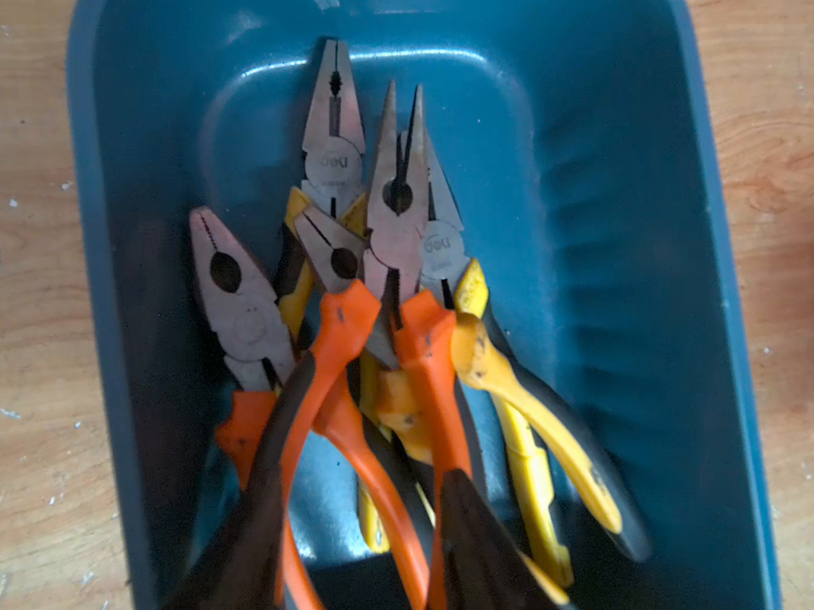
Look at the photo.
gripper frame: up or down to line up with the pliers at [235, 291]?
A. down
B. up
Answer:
B
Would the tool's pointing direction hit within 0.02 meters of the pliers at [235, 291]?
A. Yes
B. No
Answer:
B
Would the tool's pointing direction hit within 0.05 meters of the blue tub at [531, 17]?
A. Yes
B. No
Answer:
B
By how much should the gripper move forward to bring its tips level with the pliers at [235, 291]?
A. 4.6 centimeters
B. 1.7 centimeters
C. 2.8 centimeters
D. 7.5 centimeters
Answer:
A
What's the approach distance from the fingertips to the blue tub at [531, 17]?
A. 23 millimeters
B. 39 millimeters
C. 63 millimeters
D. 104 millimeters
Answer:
D
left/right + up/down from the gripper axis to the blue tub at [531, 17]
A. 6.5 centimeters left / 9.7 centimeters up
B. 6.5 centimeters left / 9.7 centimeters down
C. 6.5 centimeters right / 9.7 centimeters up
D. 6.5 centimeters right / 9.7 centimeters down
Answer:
C
